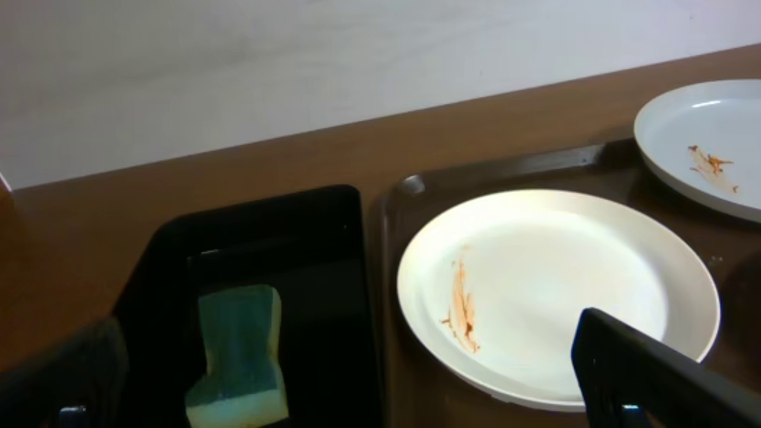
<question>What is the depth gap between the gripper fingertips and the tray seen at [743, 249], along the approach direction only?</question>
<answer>0.182 meters.</answer>
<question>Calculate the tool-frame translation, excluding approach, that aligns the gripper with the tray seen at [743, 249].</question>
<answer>0.263 meters to the right; 0.107 meters down.</answer>
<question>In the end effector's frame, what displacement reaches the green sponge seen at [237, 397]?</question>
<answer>0.064 meters to the left; 0.148 meters down; 0.100 meters forward.</answer>
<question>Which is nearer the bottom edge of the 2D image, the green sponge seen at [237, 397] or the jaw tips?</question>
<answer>The green sponge seen at [237, 397].</answer>
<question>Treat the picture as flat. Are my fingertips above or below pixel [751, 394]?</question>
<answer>Above.</answer>
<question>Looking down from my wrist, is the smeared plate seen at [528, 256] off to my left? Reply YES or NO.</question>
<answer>NO.</answer>
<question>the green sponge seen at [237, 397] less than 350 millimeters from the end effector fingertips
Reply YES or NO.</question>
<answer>YES.</answer>
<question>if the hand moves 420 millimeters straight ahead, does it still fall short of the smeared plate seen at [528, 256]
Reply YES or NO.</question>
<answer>NO.</answer>
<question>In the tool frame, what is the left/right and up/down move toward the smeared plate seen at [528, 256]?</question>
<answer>0.130 meters to the right; 0.132 meters down.</answer>
